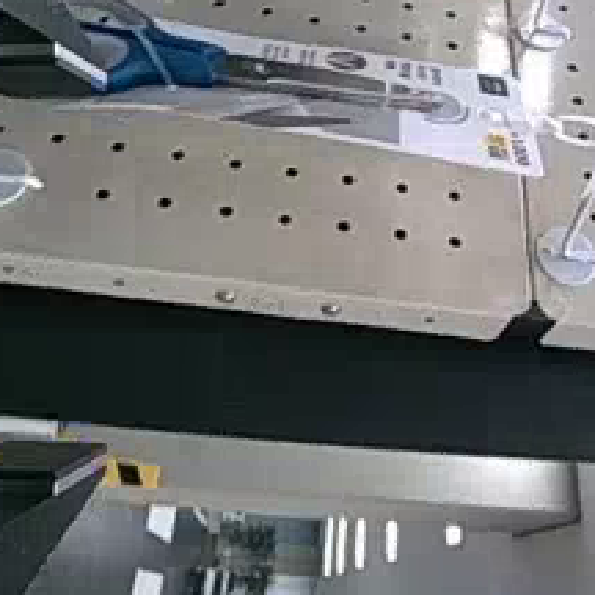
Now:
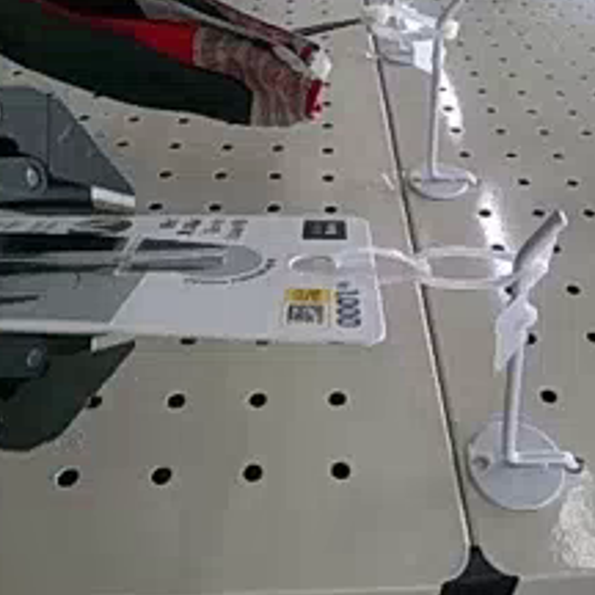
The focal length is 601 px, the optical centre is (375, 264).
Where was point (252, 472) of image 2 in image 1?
[400, 234]
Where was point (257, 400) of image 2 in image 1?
[401, 188]
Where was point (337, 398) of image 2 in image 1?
[454, 195]
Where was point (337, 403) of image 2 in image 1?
[454, 199]
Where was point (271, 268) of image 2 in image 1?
[468, 115]
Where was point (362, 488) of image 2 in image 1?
[468, 255]
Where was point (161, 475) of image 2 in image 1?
[342, 226]
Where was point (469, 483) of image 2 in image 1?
[536, 263]
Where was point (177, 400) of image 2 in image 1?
[348, 179]
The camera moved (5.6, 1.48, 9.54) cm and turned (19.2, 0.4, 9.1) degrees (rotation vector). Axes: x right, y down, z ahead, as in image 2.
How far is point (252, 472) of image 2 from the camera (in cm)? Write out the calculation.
In image 1: (400, 234)
Lens distortion: small
Corrected for the turn = (400, 234) rotated by (-19.2, -0.4, -9.1) degrees = (408, 436)
Parallax in x = 408 - 252 = 156 px
Pixels from centre = 408 - 375 = 33 px
Depth = (focal length · move right - pixels from centre · move ahead) / parallax = (601 · 5.6 - 33 · 9.54) / 156 = (3365.6 - 314.82) / 156 = 3050.78 / 156 = 19.6 cm
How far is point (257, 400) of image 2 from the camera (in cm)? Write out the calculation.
In image 1: (401, 188)
Lens distortion: small
Corrected for the turn = (401, 188) rotated by (-19.2, -0.4, -9.1) degrees = (401, 388)
Parallax in x = 401 - 257 = 144 px
Pixels from centre = 401 - 375 = 26 px
Depth = (focal length · move right - pixels from centre · move ahead) / parallax = (601 · 5.6 - 26 · 9.54) / 144 = (3365.6 - 248.04) / 144 = 3117.56 / 144 = 21.6 cm
